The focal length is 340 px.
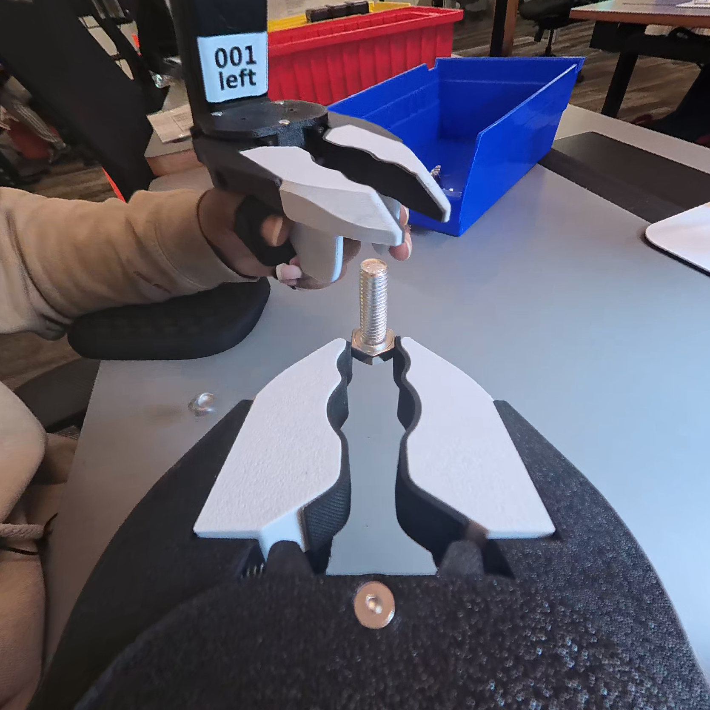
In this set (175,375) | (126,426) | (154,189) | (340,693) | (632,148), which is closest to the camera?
(340,693)

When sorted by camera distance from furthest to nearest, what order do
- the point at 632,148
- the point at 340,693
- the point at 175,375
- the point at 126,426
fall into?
the point at 632,148 → the point at 175,375 → the point at 126,426 → the point at 340,693

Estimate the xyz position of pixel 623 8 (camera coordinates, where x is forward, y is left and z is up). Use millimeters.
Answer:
(1479, -1184, 1520)

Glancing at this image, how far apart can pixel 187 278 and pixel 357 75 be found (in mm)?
643

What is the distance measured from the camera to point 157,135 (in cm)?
73.3

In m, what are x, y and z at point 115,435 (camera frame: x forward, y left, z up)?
(0.268, 0.179, -0.061)

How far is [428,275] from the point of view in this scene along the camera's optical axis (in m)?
0.343

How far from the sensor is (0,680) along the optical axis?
0.503 ft

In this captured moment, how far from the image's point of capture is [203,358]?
1.021 feet

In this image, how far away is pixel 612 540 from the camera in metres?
0.058

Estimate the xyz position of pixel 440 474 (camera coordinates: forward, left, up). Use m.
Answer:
(0.072, -0.019, -0.026)

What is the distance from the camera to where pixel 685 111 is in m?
1.589

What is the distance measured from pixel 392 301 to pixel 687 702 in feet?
0.984

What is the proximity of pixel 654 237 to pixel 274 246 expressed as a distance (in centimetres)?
36.6

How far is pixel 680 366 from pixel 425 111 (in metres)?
0.510

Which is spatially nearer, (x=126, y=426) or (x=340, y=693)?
(x=340, y=693)

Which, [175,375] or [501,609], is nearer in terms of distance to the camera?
[501,609]

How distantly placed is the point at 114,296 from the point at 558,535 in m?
0.386

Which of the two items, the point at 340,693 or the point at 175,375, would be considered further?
the point at 175,375

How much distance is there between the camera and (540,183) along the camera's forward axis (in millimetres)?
434

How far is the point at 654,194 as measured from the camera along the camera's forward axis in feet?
1.245

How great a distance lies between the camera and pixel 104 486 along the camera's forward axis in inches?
9.44

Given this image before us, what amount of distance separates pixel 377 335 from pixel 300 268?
10.8 cm
